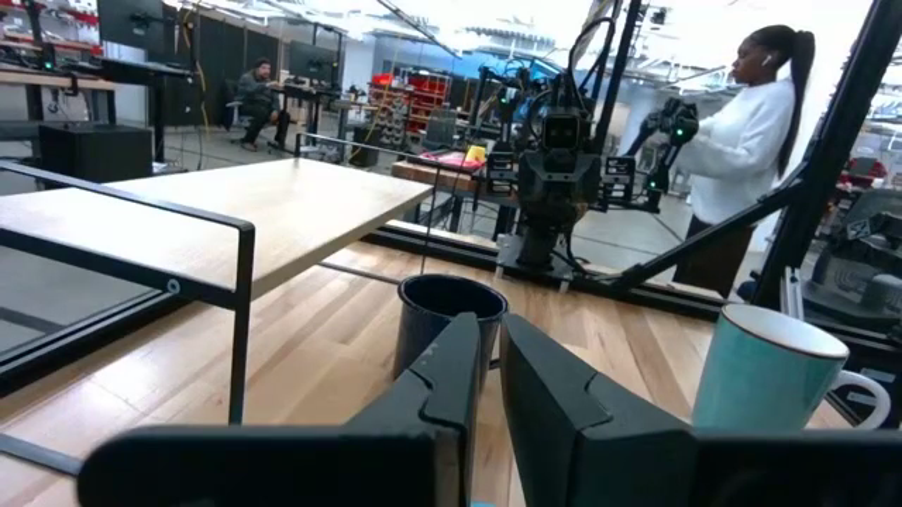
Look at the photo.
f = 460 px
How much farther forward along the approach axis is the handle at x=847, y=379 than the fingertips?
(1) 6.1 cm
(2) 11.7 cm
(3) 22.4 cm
3

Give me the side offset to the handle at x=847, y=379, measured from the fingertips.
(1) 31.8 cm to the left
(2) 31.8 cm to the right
2

